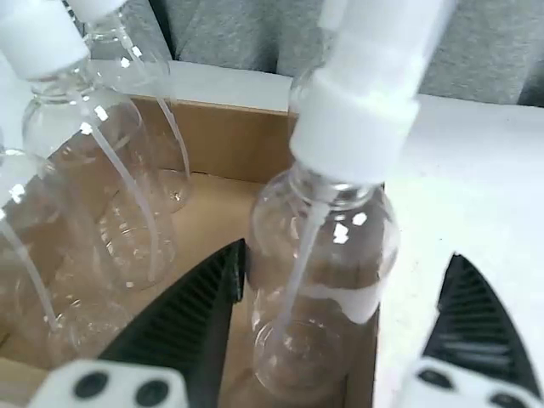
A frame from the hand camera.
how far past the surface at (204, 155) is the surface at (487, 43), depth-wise 56mm
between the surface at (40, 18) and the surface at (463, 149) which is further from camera The surface at (463, 149)
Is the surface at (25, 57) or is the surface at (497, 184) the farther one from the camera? The surface at (497, 184)
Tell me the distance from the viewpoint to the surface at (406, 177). 271mm
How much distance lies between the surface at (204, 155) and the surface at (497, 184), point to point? 202mm
